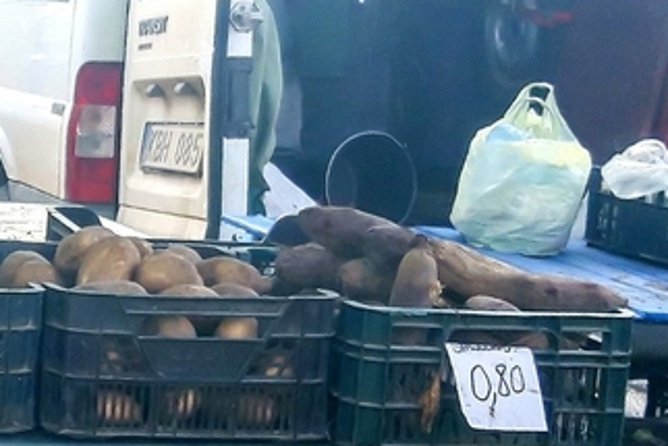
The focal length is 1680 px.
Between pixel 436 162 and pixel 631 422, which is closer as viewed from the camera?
pixel 631 422

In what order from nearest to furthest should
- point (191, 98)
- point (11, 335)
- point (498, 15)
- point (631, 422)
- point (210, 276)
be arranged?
point (11, 335) < point (210, 276) < point (631, 422) < point (191, 98) < point (498, 15)

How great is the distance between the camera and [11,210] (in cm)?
422

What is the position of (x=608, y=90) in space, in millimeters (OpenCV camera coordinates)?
(996, -480, 6214)

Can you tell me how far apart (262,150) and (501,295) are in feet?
9.25

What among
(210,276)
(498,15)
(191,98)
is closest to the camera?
(210,276)

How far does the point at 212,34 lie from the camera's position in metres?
5.03

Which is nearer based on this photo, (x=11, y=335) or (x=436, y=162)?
(x=11, y=335)

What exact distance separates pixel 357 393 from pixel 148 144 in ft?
11.7

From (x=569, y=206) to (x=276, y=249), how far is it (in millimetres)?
1801

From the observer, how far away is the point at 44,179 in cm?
620

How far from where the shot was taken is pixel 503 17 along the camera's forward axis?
6447 millimetres

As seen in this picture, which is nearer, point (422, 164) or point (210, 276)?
point (210, 276)

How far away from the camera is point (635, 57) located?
6.10m

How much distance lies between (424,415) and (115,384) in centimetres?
42

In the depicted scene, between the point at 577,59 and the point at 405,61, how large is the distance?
2.17 feet

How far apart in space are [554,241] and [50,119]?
2.28 m

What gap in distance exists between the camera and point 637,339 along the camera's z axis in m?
3.92

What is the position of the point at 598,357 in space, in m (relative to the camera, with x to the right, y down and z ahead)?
(0.37, 0.19, 2.39)

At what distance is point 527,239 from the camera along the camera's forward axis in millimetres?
4496

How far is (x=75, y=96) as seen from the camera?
589 cm

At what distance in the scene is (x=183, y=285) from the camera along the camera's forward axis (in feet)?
7.99

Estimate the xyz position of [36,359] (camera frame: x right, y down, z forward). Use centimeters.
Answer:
(-40, 18, 223)
